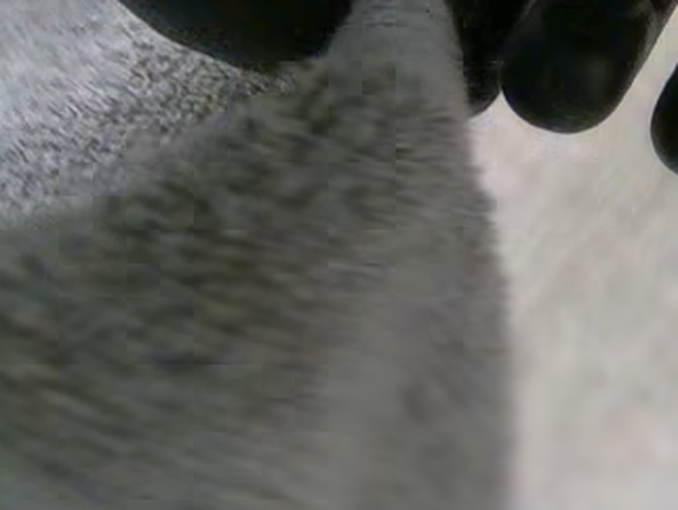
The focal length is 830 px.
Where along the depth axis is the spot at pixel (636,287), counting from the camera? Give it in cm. 67.9 cm
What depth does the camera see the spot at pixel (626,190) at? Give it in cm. 68.5 cm
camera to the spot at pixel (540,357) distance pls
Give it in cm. 73.4 cm
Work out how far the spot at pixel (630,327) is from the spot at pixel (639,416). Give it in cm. 7.3 cm
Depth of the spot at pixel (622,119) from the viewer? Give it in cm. 68.8 cm
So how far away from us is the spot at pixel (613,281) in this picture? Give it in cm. 69.1 cm
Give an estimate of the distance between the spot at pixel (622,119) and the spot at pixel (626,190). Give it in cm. 6.3 cm
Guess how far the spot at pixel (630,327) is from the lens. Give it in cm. 68.1 cm
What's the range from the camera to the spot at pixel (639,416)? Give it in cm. 67.7 cm
